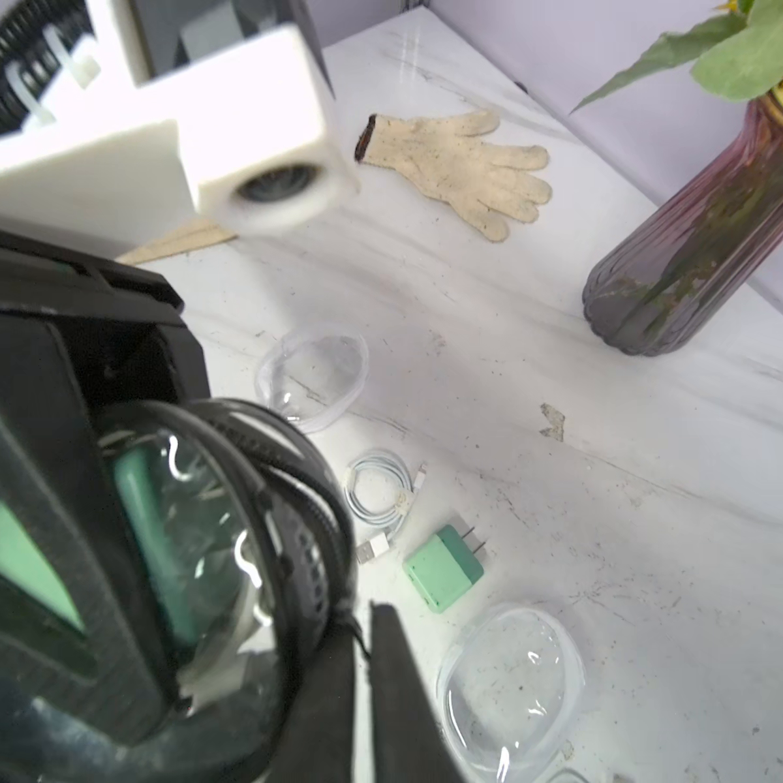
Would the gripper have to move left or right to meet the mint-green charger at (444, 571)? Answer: Right
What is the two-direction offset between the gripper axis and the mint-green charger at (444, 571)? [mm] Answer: 61 mm to the right, then 167 mm down
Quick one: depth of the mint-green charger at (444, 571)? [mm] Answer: ~317 mm
